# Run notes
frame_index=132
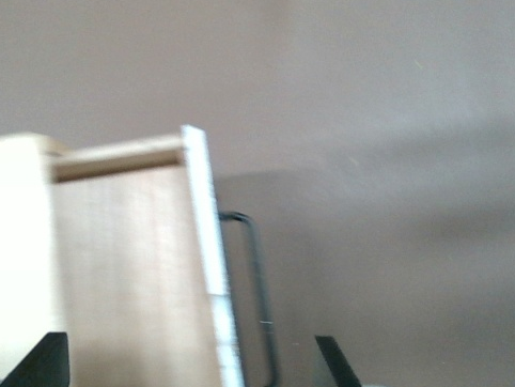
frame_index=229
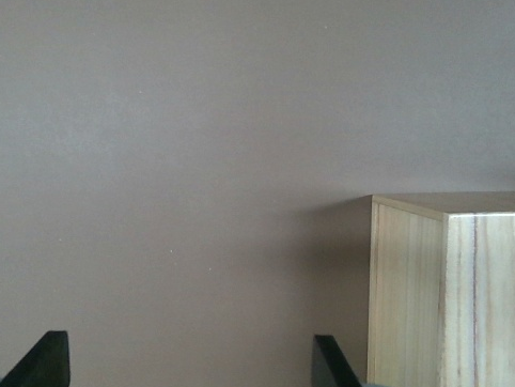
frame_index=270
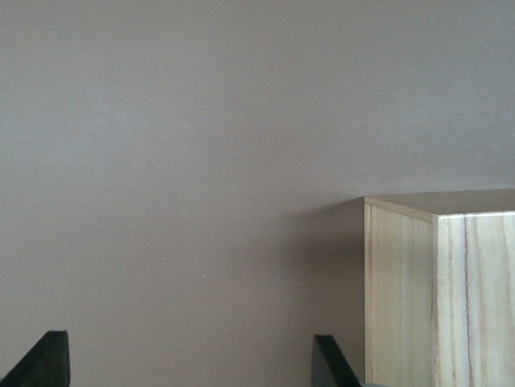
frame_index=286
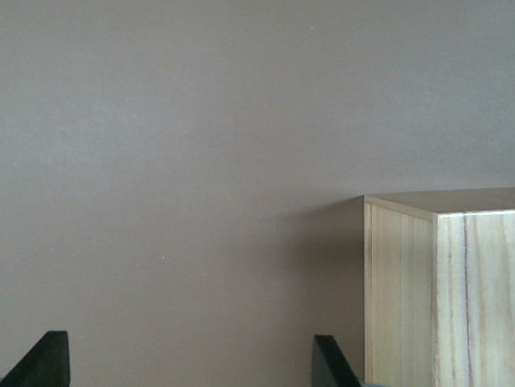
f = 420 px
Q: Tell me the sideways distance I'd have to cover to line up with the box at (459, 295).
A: right 260 millimetres
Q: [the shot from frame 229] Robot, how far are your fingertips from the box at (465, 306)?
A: 382 millimetres
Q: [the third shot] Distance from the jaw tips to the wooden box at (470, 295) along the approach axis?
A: 256 millimetres
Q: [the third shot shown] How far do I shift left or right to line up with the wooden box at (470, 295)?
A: right 271 millimetres
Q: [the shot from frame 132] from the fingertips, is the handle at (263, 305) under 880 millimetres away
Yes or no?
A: yes
